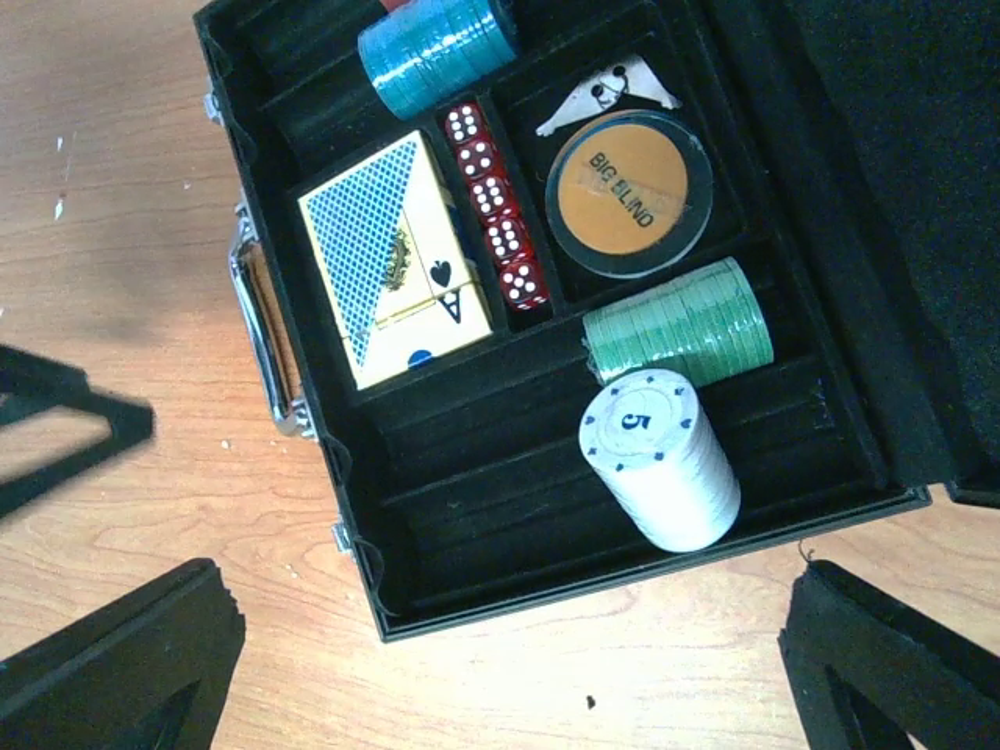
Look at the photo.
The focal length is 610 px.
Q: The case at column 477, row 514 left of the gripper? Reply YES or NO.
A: YES
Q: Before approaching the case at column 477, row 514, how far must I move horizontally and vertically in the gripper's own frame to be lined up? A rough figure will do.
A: left: 1 inch and down: 4 inches
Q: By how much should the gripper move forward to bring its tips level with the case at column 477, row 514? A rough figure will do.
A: 5 inches
